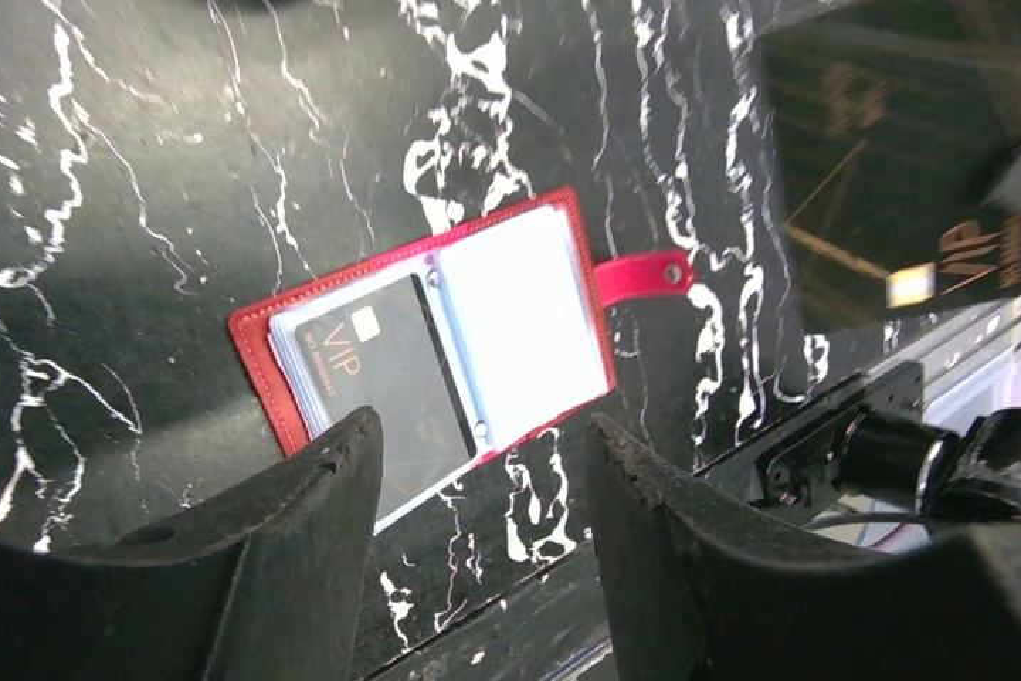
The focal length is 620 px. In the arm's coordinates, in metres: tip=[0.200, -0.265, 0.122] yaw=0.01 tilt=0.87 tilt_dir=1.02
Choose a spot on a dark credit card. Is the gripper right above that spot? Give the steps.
Dark credit card: pixel (373, 351)
Where the gripper would land: (348, 356)
Gap right in the picture ≈ 0.010 m
Gap up in the picture ≈ 0.001 m
Picture right, in the arm's axes = (cos(yaw), sin(yaw)) = (cos(0.01), sin(0.01)) = (1.000, 0.010)
Picture up, in the arm's axes = (-sin(yaw), cos(yaw)) = (-0.010, 1.000)
Move = gap right × picture right + gap up × picture up = 0.010 × (1.000, 0.010) + 0.001 × (-0.010, 1.000) = (0.010, 0.001) m
New position = tip + move = (0.200, -0.265) + (0.010, 0.001) = (0.210, -0.264) m
Length of the move = √(0.010² + 0.001²) = 0.010 m
Lined up (within 0.02 m)? 0.010 < 0.02, so yes
